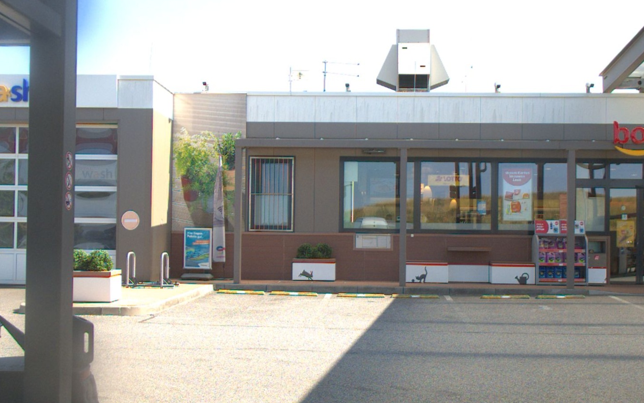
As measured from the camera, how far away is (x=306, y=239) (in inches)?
734

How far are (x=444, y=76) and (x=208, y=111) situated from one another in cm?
661

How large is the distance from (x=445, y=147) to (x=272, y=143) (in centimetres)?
383

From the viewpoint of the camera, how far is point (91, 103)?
17.3m

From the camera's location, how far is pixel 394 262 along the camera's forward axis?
18.5 m

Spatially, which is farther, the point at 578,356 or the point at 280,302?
the point at 280,302

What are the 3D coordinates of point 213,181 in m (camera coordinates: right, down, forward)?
(-2.64, -0.45, 18.87)

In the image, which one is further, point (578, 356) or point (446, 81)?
point (446, 81)

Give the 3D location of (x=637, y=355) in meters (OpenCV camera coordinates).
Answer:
(3.78, 1.76, 9.11)

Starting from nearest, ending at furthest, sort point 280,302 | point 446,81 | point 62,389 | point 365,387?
point 62,389, point 365,387, point 280,302, point 446,81

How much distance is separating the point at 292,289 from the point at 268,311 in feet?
12.0

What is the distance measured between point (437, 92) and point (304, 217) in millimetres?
4290

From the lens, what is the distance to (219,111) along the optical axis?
1892cm

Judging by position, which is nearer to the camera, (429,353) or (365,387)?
(365,387)

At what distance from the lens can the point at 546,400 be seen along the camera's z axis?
680 cm

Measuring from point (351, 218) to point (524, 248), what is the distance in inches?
166

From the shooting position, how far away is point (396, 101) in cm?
1870

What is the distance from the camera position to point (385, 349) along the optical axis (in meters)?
9.46

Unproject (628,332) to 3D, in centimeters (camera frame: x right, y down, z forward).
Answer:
(450, 183, 1116)

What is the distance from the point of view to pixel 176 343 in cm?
983

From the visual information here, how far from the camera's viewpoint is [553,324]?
11.9 metres

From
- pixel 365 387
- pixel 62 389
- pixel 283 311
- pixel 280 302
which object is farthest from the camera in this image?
pixel 280 302

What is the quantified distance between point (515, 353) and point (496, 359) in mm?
466
